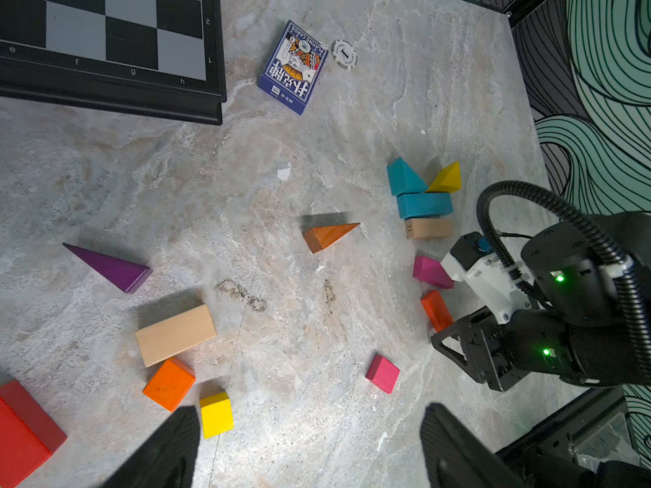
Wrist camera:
**Which way is the orange block at 172,382 from the gripper, left or right?**
left

**What is the projected distance from the fingertips to the pink cube at 382,373 along the approach direction, in millimeters? Just the number.**
172

**How far up or down in the gripper frame must the TCP shift to be aligned with the teal block at 404,181, in millimeters? Just the number. Count up as positive.**
+5

**Measure the sideways offset of the pink cube at 382,373 from the jaws. Give it in millimeters. Just the number. Use signs: + is right.**
+86

**how far left-right is the teal block at 404,181 relative to the hand
Give it in millimeters. Just the number. Use signs: + is right.**
+125

**Which way should I jog the tool to line it up with the beige block at 175,334, left or right?**
left

**Forward distance along the approach axis, fingertips to the beige block at 175,334, in millimeters? Just the number.**
121

